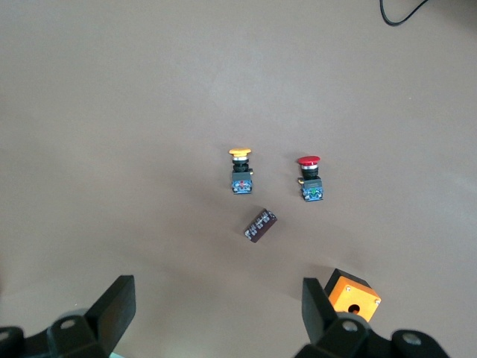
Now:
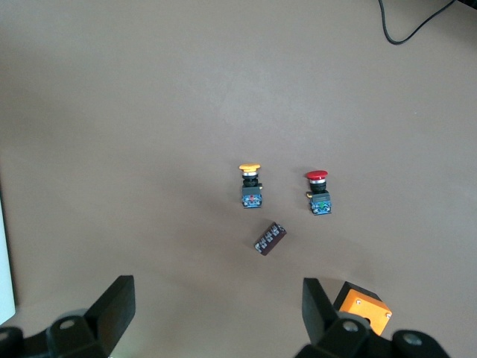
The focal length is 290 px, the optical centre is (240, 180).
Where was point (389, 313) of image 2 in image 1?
[378, 300]
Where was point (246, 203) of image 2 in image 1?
[236, 189]
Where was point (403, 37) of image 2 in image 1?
[400, 18]
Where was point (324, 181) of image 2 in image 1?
[316, 167]
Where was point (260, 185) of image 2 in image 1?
[250, 170]
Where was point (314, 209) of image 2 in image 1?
[306, 196]
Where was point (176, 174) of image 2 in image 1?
[163, 159]
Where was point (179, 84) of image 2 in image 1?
[166, 63]
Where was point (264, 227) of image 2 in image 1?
[255, 214]
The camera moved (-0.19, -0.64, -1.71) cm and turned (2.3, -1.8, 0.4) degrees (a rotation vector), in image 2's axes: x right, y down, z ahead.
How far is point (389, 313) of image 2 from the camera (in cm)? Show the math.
In image 1: (378, 300)
Lens distortion: small
With the camera's turn undone = (378, 300) rotated by (-2.3, 1.8, -0.4) degrees = (393, 315)
Parallax in x = 393 − 389 = 4 px, too small to triangulate
Depth by eye ≈ 51.3 cm
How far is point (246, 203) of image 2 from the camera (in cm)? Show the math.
In image 1: (236, 189)
Lens distortion: small
With the camera's turn undone = (236, 189) rotated by (-2.3, 1.8, -0.4) degrees = (245, 201)
Parallax in y = 201 − 203 = -2 px, too small to triangulate
Depth by eye ≈ 53.4 cm
